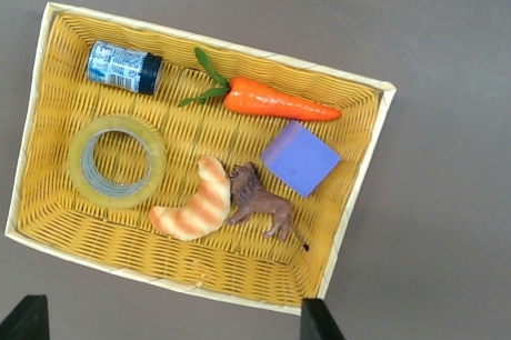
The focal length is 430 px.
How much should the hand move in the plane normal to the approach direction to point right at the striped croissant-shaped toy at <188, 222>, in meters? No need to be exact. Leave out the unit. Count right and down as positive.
[-0.01, 0.07]

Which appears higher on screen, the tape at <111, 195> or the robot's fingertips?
the tape at <111, 195>

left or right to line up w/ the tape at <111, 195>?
left

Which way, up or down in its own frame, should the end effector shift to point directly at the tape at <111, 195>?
down

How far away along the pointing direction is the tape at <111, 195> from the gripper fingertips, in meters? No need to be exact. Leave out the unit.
0.34

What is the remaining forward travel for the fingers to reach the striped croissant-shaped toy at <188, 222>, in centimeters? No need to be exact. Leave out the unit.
36

